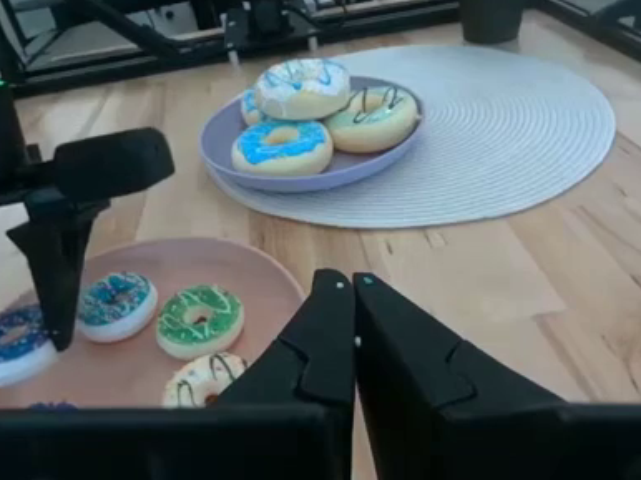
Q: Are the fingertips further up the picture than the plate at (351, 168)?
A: No
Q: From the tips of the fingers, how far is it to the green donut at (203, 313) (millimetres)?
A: 205
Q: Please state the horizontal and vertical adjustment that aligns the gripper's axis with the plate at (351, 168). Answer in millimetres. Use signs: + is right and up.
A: [28, -63]
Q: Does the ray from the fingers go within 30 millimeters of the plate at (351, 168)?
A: No
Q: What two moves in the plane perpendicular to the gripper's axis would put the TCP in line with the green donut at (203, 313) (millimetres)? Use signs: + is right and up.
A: [-64, -108]
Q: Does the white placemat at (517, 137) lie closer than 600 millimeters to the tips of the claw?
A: Yes
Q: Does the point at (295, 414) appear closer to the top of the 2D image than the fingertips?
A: No
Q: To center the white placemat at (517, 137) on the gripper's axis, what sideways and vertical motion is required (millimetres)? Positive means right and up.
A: [171, -52]
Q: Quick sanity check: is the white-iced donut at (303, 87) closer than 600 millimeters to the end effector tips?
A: Yes
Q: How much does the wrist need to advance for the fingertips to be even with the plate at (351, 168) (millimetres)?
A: 289
